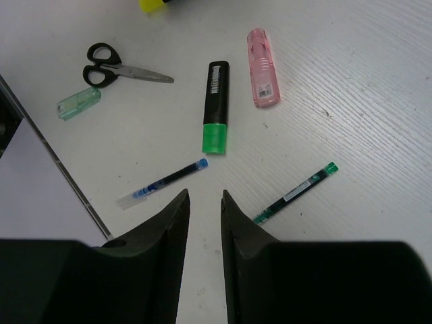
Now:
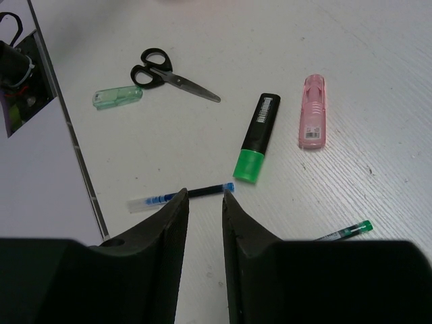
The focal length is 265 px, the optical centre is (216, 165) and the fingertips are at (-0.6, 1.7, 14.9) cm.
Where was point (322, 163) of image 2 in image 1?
[281, 117]
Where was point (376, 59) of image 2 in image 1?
out of view
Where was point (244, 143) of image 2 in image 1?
[205, 117]
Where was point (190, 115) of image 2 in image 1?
[149, 102]
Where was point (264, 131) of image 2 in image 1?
[221, 101]
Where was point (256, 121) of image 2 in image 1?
[210, 93]
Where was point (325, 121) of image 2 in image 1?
[275, 75]
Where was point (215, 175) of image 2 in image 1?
[187, 155]
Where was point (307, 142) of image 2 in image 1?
[262, 101]
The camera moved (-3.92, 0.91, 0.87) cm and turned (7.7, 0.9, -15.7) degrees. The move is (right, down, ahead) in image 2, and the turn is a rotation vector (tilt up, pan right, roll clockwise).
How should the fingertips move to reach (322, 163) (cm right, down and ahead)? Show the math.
Same point in image 1: (281, 117)
Lens distortion: small
Corrected for the turn = (281, 117) rotated by (-7.7, -0.9, 15.7) degrees = (282, 171)
Disparity in x = 282 - 322 = -40 px
Pixels from centre = 282 - 216 = 66 px
Depth = (focal length · move right - pixels from centre · move ahead) / disparity = (265 · (-3.92) - 66 · 0.87) / (-40) = (-1038.8 - 57.42) / (-40) = -1096.22 / (-40) = 27.4 cm
Right of the camera = (x - centre x) · depth / focal length = (322 - 216) · 27.4 / 265 = 11.0 cm
Down from the camera = (y - centre y) · depth / focal length = (163 - 165) · 27.4 / 265 = -0.2 cm
Offset = (right, down, depth) - fingertips = (11.0, -0.2, 27.4) - (-0.6, 1.7, 14.9) = (11.6, -1.9, 12.5) cm
Between the fingers? no
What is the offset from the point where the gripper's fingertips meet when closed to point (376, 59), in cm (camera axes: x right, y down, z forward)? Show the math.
Same point in image 1: out of view, so can't triangulate
Depth by eye ≈ 28.2 cm
Right of the camera ≈ 17.3 cm
Down from the camera ≈ -11.5 cm
Offset = (right, down, depth) - fingertips = (17.3, -11.5, 28.2) - (-0.6, 1.7, 14.9) = (17.9, -13.2, 13.3) cm
Between the fingers? no
